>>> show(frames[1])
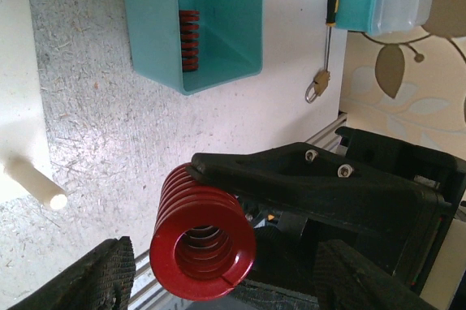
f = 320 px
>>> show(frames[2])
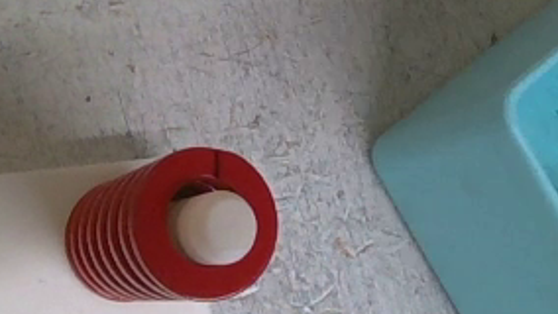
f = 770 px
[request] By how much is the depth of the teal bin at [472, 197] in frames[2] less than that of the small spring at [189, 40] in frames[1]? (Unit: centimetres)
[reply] 7.2
